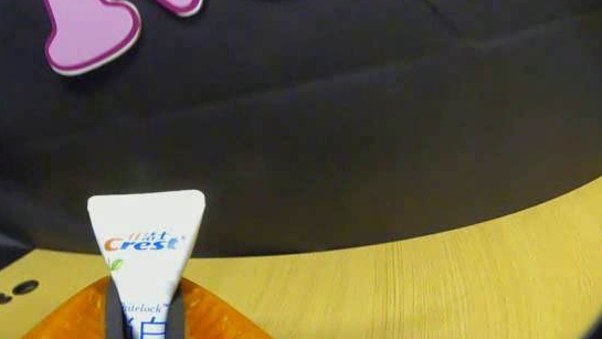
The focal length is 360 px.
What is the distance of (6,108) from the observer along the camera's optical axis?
0.334 meters

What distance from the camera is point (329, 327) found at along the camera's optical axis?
0.306 metres

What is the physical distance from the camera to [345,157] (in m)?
0.343

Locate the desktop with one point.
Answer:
[428, 308]

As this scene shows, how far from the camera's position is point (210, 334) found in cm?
10.0

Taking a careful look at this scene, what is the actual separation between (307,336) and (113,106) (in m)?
0.327

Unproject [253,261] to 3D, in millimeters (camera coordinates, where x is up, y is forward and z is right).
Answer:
(-130, 438, -52)

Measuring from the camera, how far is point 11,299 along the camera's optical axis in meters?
0.398

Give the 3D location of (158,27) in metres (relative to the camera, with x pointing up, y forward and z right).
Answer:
(0.145, 0.276, -0.120)

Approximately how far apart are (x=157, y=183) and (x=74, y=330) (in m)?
0.320

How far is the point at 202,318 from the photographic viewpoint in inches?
4.29

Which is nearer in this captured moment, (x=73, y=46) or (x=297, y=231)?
(x=73, y=46)

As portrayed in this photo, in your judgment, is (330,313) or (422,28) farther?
(330,313)

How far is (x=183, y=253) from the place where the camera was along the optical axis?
130 mm

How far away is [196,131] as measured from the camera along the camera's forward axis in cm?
33.9

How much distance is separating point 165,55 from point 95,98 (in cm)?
10.3

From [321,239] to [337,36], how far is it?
245mm

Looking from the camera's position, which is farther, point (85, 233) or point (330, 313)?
point (85, 233)
